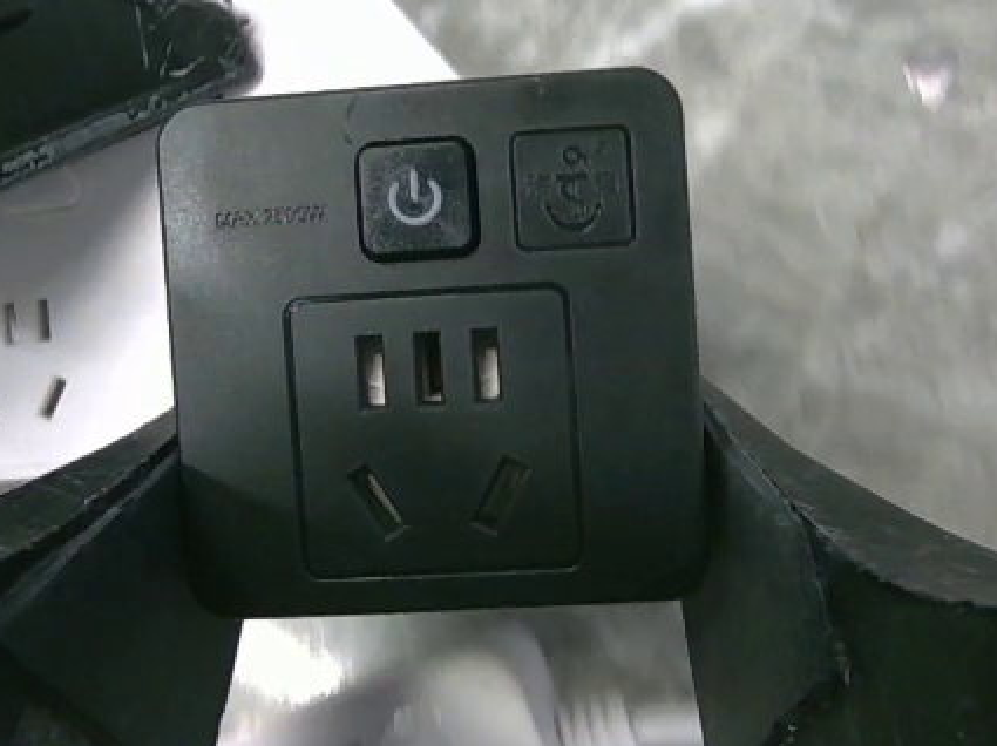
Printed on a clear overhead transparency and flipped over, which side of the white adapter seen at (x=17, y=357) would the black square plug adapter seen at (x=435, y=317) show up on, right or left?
left
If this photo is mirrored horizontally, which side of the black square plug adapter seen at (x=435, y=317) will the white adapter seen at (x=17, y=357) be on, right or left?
right
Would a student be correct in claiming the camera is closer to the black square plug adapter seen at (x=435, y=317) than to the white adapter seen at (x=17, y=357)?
yes
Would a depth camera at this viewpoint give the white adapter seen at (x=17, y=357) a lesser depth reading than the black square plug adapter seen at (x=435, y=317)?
no
